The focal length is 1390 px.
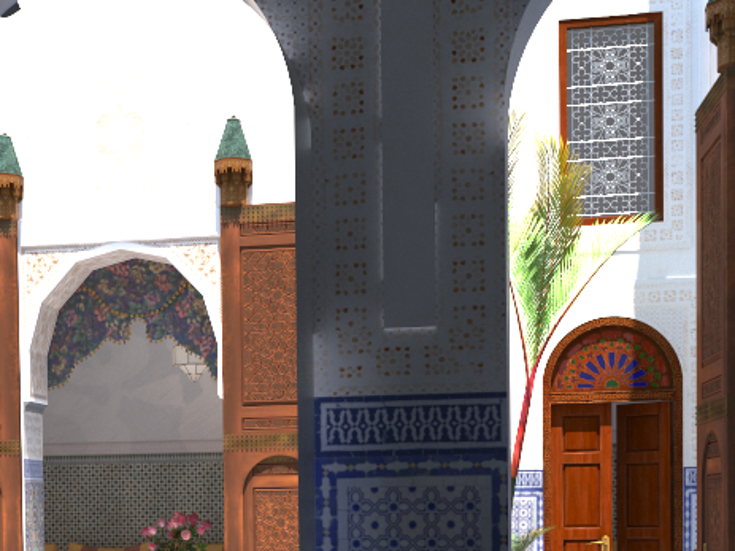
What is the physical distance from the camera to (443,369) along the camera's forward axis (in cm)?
222

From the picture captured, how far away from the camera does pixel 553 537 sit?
669 cm

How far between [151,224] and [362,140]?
4.99m

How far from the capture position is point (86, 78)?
7354 millimetres

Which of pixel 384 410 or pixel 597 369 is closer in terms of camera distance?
pixel 384 410

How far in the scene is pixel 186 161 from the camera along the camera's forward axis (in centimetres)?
721

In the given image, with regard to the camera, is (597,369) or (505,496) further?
(597,369)

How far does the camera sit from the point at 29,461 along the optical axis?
7.16 m

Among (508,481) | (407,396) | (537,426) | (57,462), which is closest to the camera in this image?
(508,481)

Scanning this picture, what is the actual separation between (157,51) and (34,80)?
2.20ft

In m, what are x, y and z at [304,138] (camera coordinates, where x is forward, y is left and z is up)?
(2.25, 0.10, 0.21)

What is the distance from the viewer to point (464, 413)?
7.25ft

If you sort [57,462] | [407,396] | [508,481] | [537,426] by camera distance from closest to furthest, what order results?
[508,481] → [407,396] → [537,426] → [57,462]

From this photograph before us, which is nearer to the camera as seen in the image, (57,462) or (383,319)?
(383,319)

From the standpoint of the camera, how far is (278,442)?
6852mm

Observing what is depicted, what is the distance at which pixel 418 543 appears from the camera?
2.19 m

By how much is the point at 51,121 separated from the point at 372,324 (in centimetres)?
542

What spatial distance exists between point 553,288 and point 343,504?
157 inches

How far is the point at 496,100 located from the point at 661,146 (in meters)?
4.78

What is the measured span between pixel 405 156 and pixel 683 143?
4.83 meters

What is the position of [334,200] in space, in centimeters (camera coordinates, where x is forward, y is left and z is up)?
(229, 5, 12)

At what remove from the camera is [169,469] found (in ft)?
30.6

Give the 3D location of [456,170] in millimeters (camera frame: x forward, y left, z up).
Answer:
(2273, -137, 158)
